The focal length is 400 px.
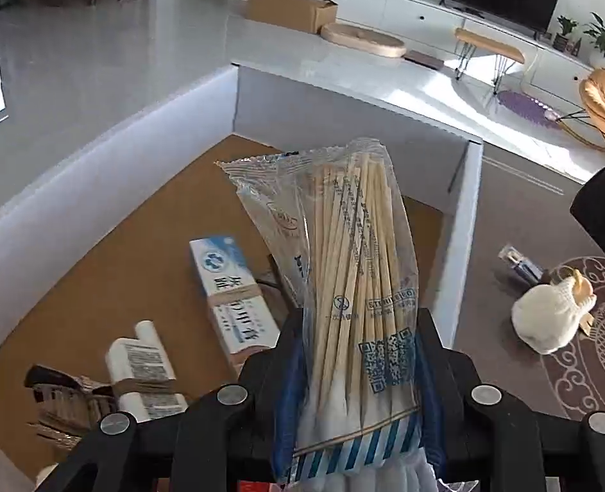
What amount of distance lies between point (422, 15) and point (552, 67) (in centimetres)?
103.1

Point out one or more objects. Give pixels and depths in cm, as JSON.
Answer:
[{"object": "white tube", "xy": [143, 374], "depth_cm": 24.0}, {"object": "white cardboard box", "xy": [464, 192], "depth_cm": 31.4}, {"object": "blue-and-white toothpaste carton", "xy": [233, 294], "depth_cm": 30.6}]

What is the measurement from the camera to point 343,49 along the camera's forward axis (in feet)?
7.946

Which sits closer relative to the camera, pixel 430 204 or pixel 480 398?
pixel 480 398

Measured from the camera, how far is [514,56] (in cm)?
205.5

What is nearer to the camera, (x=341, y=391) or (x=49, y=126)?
(x=341, y=391)

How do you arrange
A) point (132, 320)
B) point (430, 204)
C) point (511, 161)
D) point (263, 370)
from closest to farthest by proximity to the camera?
point (263, 370) → point (132, 320) → point (430, 204) → point (511, 161)

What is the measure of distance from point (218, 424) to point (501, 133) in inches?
84.43

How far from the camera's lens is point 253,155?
48.5 centimetres

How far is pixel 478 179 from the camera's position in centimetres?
33.1

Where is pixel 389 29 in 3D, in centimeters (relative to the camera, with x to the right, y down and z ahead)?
(61.6, -162.1, 259.9)

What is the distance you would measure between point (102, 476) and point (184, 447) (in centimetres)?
1.8

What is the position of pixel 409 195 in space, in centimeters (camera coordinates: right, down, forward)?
(12.7, -6.0, 45.8)

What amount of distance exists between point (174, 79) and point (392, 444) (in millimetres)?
2206

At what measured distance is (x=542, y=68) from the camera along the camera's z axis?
2.242 m

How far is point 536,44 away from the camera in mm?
2160

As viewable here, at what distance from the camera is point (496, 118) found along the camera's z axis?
77.62 inches

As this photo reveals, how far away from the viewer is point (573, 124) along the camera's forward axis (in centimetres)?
199.2
